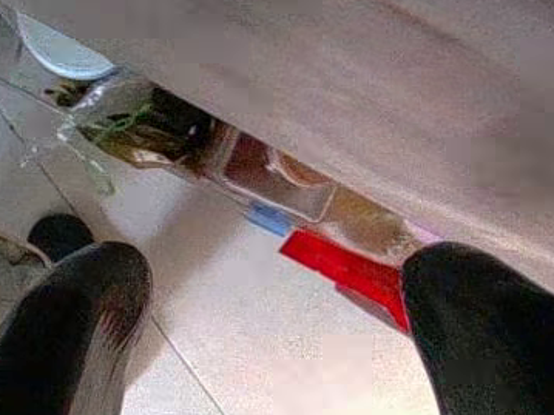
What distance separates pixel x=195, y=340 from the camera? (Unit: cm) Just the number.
64.5

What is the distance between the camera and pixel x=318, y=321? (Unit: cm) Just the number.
66.7

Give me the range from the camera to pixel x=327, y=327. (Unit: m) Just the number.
0.669

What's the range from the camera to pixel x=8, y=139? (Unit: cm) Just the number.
61.5

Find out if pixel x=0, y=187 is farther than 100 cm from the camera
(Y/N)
N

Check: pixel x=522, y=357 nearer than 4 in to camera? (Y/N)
Y

